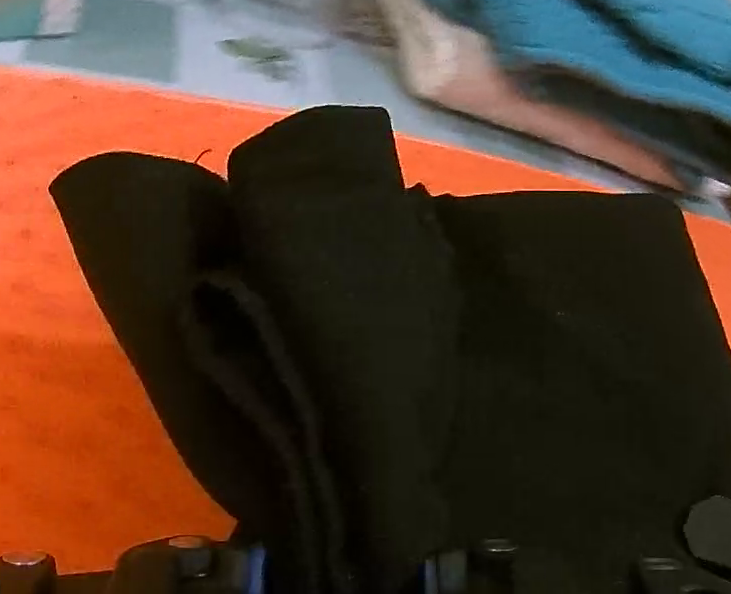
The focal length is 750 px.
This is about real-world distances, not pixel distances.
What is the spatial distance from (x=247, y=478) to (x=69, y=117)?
312 millimetres

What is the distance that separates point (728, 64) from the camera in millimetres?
496

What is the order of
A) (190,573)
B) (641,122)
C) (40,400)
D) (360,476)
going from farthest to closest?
(641,122)
(40,400)
(360,476)
(190,573)

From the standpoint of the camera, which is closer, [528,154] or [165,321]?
[165,321]

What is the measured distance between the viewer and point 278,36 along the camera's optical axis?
0.516 meters

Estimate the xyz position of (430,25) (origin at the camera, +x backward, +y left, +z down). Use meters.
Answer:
(-0.512, -0.047, -0.194)

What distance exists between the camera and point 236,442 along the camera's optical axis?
0.128 meters

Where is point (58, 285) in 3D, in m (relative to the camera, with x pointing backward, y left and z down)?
(-0.307, 0.133, -0.006)

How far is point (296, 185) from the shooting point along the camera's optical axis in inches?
5.66

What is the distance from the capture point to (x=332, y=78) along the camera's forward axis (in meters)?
0.506

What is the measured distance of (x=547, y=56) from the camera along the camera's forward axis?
0.456 metres

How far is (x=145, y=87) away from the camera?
16.45 inches

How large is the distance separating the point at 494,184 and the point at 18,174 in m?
0.302

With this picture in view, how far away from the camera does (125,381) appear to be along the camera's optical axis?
0.293 meters

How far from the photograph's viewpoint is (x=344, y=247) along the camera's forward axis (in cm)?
13.9

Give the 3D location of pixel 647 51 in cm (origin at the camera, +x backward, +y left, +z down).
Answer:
(-49.6, -20.4, -17.8)

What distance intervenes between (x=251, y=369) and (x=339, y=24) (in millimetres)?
489

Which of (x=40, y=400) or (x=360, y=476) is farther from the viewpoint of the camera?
(x=40, y=400)

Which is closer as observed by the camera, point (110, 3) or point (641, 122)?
point (110, 3)

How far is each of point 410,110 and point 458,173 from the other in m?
0.066

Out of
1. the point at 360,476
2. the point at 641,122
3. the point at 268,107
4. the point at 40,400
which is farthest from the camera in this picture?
the point at 641,122

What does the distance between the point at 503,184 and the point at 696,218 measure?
223mm
